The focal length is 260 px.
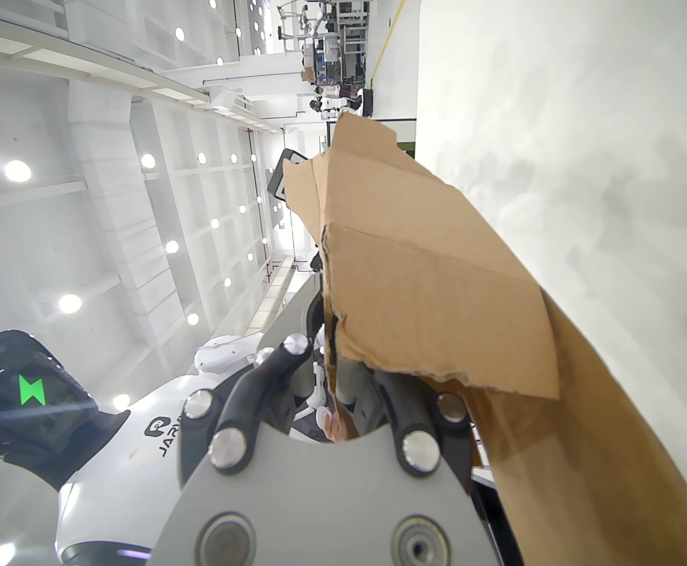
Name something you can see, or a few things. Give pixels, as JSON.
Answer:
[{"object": "bright green zigzag sign", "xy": [27, 389]}]

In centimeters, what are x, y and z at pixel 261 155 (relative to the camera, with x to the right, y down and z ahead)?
(-224.8, -358.3, 768.0)

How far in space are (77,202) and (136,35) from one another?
9.583 feet

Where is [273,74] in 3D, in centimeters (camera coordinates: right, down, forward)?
(-123.6, -407.3, 501.9)

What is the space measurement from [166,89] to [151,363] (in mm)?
4787

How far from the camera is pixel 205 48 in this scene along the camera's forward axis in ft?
17.204

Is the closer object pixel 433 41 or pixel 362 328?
pixel 362 328

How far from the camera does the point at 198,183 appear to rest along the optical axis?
5750 mm

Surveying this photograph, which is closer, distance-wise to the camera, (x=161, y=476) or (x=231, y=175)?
(x=161, y=476)

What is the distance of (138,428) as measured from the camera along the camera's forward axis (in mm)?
352

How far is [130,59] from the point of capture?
3.764 meters

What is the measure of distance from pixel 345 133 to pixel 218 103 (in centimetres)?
672.7

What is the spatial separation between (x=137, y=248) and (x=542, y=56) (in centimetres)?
551.3

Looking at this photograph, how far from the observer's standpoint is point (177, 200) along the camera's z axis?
17.094 ft

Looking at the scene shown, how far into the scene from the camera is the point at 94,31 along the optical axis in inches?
123.30

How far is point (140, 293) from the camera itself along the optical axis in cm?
433.6

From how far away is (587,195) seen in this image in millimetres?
180
